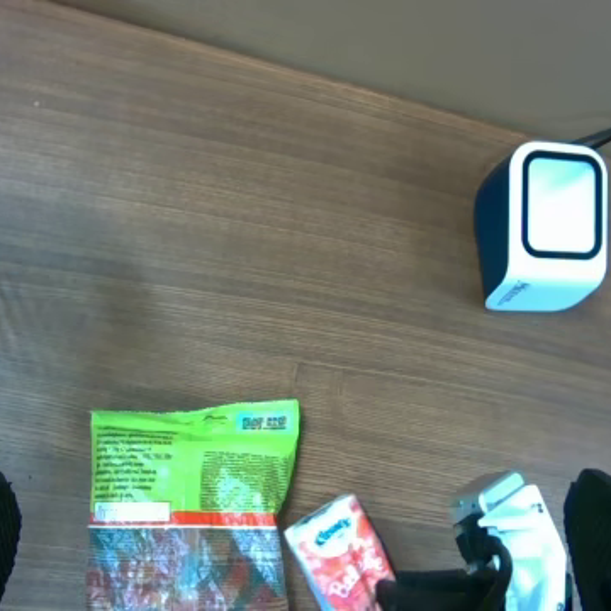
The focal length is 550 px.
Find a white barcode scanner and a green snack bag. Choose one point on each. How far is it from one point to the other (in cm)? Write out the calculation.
White barcode scanner: pixel (540, 201), depth ≈ 42.7 cm
Green snack bag: pixel (194, 467), depth ≈ 36.2 cm
Difference across the image ≈ 31.9 cm
Depth difference = 42.7 − 36.2 = 6.5 cm
Total distance = √(difference across the image² + depth difference²) = √(31.9² + 6.5²) = 32.6 cm
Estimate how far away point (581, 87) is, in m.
0.490
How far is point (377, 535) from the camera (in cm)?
39.5
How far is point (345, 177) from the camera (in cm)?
49.4
